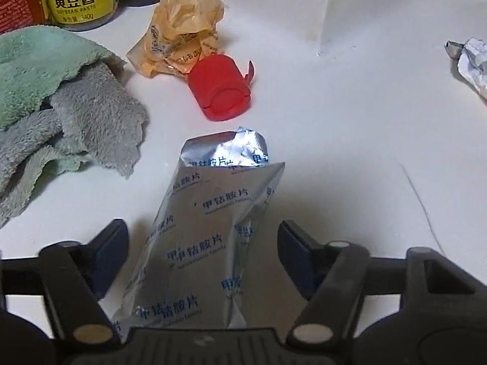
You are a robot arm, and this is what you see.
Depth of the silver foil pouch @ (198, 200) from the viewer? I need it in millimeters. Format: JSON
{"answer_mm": 175}

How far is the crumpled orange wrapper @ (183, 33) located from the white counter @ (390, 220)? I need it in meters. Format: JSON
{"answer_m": 0.161}

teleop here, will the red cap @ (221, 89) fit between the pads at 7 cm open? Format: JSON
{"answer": true}

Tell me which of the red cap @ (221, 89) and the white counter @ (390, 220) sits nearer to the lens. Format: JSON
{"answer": "white counter"}

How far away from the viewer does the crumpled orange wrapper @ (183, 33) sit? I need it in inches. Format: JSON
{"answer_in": 8.7}

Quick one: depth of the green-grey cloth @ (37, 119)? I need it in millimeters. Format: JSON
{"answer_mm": 198}

